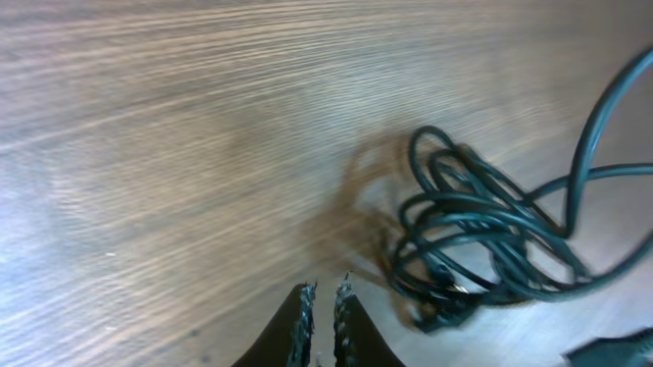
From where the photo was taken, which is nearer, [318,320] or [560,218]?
[318,320]

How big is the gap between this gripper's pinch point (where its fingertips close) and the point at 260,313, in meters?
0.10

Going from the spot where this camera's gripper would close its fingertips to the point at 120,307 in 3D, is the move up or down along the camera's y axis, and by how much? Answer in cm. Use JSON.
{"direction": "down", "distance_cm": 2.2}

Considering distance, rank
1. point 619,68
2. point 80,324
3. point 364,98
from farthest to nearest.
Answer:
point 619,68, point 364,98, point 80,324

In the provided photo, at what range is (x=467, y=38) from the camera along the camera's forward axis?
28.0 cm

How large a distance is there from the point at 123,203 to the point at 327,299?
122mm

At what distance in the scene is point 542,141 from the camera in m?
0.33

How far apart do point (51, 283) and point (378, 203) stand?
0.18m

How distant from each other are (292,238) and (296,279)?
0.02 meters

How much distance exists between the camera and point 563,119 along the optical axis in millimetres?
357

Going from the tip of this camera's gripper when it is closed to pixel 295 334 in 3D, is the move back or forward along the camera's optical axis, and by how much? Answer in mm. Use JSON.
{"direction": "back", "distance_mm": 29}

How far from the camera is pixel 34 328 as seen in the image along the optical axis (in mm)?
133

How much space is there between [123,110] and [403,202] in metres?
0.17

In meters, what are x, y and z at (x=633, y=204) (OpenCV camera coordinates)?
(0.413, 0.027, 0.442)

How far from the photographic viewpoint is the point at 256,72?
18.5cm

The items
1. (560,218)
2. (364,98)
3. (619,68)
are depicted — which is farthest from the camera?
(619,68)

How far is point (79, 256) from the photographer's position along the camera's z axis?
142 millimetres

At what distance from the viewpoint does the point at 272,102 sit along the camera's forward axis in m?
0.19

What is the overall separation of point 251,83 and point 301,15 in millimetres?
56

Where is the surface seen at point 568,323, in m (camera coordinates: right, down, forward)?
(0.255, 0.147, 0.346)

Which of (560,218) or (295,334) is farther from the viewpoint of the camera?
(560,218)

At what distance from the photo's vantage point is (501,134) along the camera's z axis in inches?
11.77

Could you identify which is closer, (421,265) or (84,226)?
(84,226)

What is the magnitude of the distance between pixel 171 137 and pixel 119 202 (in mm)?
38

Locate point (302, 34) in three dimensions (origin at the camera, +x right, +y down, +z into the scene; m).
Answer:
(-0.015, -0.092, 0.201)

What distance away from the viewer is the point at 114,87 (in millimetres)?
151

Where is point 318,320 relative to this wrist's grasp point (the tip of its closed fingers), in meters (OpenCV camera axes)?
(-0.004, 0.048, 0.103)
